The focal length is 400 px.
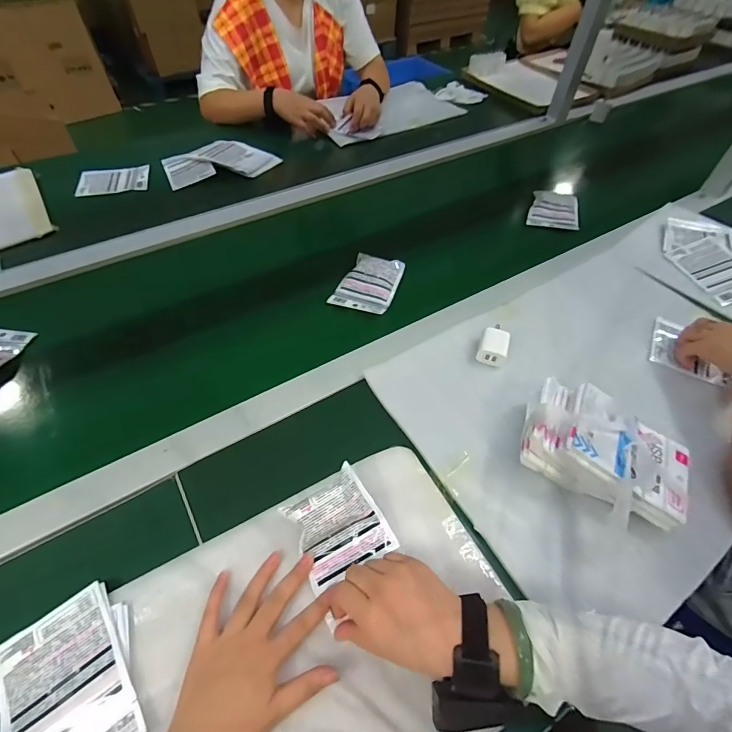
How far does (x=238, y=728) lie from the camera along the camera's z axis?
31.3 cm

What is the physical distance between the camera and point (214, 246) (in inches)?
49.21

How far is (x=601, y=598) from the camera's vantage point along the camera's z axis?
40.4 cm

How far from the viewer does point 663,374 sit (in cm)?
56.8

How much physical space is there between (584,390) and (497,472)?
14.0 centimetres

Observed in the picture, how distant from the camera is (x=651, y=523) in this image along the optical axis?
436 mm

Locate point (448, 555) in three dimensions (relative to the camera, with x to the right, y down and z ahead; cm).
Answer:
(8.9, 20.4, 43.2)

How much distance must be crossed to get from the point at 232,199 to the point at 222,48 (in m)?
0.429

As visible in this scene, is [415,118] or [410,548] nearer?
[410,548]

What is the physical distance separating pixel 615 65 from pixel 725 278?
970 mm

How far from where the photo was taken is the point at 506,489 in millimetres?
466

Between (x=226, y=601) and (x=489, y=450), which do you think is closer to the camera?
(x=226, y=601)

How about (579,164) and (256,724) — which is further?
(579,164)

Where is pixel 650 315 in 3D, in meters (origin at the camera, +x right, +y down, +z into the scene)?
(0.448, -0.079, 0.630)

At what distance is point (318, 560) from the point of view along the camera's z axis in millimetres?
414

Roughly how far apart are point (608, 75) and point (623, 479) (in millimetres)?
1343

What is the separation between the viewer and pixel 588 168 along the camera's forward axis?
63.46 inches

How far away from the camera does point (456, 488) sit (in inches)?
18.25

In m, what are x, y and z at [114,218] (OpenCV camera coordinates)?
(-0.494, -0.288, 0.785)

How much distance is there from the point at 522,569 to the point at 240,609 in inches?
11.19

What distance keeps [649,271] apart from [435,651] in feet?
2.291

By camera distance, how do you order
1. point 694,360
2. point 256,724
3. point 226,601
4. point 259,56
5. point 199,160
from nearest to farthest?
point 256,724
point 226,601
point 694,360
point 199,160
point 259,56

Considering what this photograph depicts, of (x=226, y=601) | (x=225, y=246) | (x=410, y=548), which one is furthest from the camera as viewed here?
(x=225, y=246)
